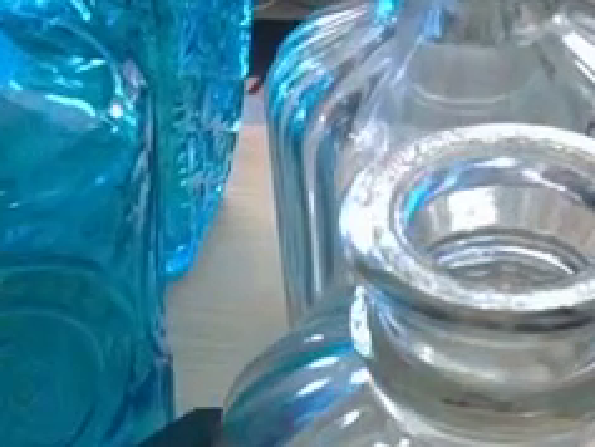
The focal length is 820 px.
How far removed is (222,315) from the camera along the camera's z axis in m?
0.194

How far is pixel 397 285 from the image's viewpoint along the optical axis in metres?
0.065

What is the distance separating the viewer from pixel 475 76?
0.335 feet

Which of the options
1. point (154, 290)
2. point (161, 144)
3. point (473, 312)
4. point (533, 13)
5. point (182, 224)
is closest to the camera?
point (473, 312)

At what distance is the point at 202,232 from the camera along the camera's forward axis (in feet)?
0.695

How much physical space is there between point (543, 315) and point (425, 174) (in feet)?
0.056

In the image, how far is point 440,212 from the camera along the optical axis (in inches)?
2.89

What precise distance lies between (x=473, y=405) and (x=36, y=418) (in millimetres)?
69

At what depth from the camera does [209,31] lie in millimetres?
177

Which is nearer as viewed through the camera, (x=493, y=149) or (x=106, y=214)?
(x=493, y=149)

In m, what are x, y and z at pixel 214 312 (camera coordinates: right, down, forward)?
(-0.019, 0.021, 0.195)

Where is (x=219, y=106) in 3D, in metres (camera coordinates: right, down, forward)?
(-0.018, -0.027, 0.198)

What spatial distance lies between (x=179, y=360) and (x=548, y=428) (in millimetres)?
127

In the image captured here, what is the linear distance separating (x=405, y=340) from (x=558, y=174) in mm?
20

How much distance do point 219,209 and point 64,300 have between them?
0.399ft

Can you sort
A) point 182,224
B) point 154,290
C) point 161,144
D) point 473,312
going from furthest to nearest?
point 182,224
point 161,144
point 154,290
point 473,312

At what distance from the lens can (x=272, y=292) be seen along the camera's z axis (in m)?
0.200

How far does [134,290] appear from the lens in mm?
116

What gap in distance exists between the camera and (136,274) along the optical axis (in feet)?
0.382

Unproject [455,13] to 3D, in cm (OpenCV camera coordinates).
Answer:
(1.9, -2.5, 9.9)

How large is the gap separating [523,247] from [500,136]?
1.1 cm

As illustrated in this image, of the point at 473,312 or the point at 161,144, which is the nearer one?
the point at 473,312

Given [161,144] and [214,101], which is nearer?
[161,144]
